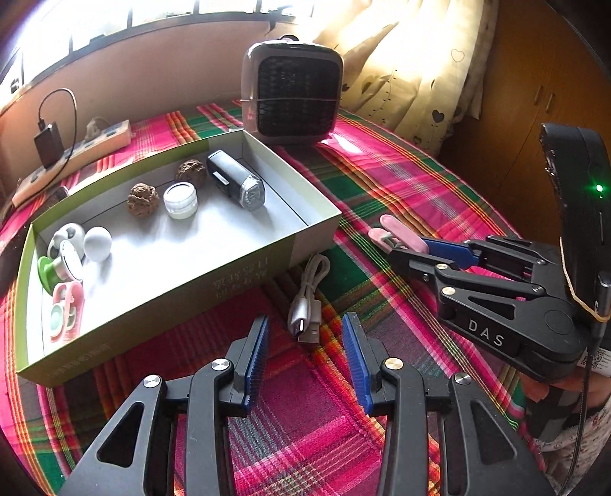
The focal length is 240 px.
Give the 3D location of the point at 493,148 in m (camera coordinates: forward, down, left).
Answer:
(0.593, -0.411, -0.698)

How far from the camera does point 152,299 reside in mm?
89

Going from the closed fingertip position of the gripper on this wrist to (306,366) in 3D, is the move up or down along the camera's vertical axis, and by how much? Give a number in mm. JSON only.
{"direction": "down", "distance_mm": 23}

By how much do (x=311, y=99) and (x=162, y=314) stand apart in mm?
246

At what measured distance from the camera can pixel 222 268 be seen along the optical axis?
0.11 metres

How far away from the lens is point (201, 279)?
10.3 centimetres

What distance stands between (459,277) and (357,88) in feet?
1.93

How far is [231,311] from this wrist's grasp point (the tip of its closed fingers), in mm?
43

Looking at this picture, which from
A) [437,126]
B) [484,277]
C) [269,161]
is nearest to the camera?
[484,277]

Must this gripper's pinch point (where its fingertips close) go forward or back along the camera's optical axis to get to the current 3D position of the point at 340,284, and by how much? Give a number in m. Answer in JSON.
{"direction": "forward", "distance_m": 0.023}

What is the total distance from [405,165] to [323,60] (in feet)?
0.59

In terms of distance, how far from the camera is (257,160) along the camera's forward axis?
202 millimetres

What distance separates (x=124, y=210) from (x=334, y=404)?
0.727ft

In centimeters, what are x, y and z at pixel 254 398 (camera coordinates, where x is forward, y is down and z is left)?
(7.2, 4.9, 1.8)

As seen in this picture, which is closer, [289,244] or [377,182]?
[289,244]

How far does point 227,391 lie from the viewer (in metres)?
0.07

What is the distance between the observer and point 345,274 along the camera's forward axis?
15.9 centimetres

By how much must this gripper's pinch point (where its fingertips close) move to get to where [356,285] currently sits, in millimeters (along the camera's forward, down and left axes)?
(24, -17, -34)

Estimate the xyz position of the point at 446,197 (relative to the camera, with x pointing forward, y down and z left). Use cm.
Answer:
(25.5, -7.9, -18.0)

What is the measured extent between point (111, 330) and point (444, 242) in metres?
0.21

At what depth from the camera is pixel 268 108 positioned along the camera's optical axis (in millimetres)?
213

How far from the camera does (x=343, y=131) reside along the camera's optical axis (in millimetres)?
334

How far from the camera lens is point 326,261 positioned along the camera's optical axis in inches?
6.16

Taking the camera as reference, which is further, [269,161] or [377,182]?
[377,182]

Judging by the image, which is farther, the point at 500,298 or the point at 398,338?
the point at 398,338

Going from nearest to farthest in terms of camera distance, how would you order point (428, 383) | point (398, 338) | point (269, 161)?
point (428, 383), point (398, 338), point (269, 161)

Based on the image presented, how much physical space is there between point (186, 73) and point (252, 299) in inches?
19.25
